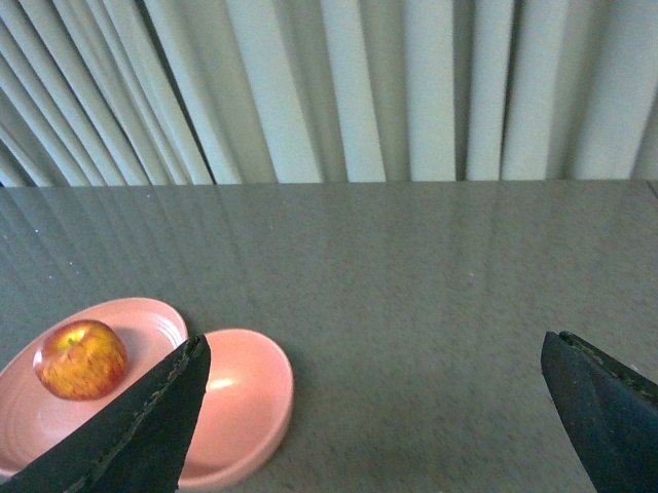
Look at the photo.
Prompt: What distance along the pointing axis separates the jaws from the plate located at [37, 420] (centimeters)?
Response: 17.9

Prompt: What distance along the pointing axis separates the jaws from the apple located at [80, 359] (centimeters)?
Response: 19.2

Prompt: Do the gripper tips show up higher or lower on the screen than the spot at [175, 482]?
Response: higher

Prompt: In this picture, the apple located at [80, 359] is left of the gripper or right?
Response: left

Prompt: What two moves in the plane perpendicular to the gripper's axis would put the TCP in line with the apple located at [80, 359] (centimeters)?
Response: 23.4 to the left and 20.0 down

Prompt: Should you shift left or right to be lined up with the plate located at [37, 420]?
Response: left

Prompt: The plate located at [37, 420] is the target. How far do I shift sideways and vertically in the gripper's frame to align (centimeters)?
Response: 28.9 to the left and 26.6 down

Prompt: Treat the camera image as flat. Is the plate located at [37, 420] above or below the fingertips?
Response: below

